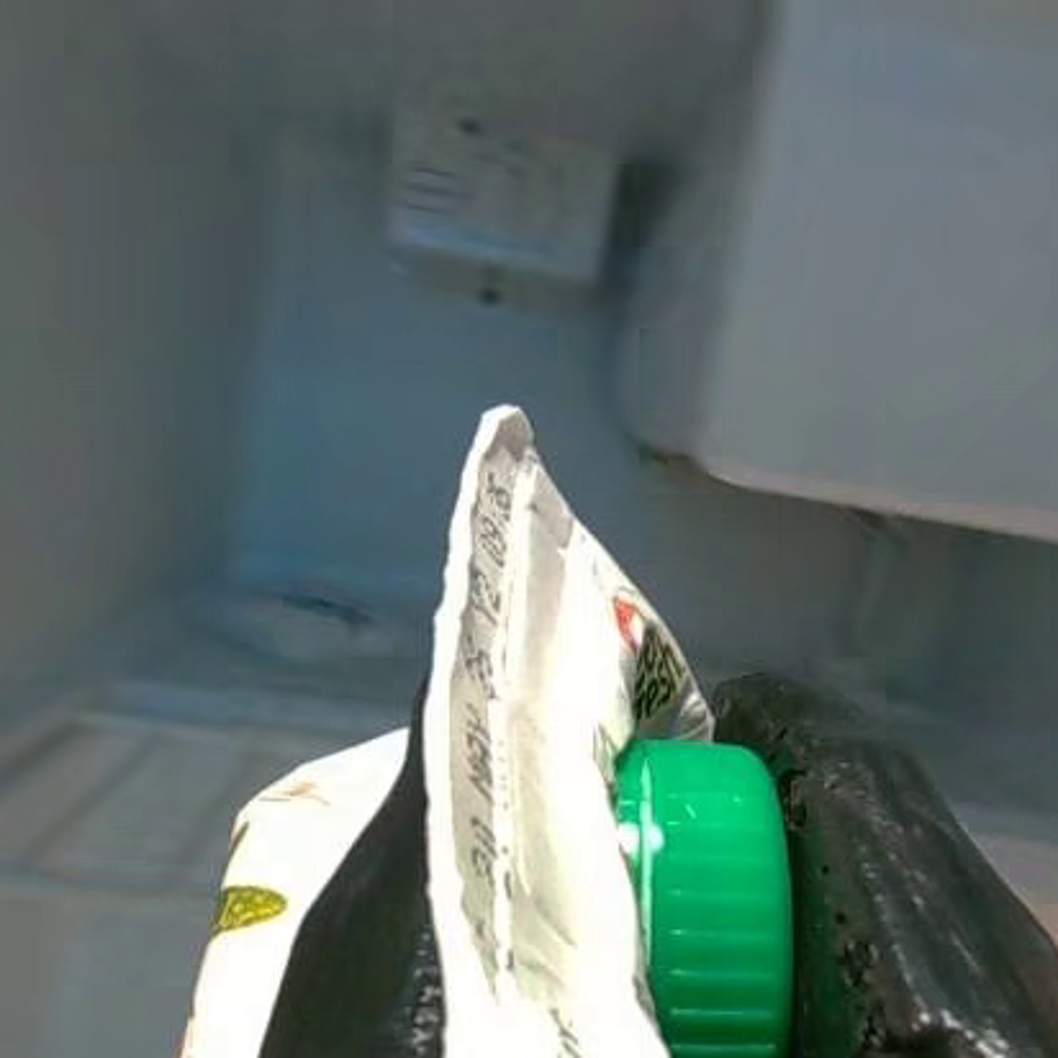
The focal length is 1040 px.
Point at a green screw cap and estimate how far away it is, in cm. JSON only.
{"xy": [710, 928], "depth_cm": 6.8}
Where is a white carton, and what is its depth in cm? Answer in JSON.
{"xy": [520, 769], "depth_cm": 6.9}
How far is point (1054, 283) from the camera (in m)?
0.200
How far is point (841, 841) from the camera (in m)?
0.067
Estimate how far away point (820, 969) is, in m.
0.065
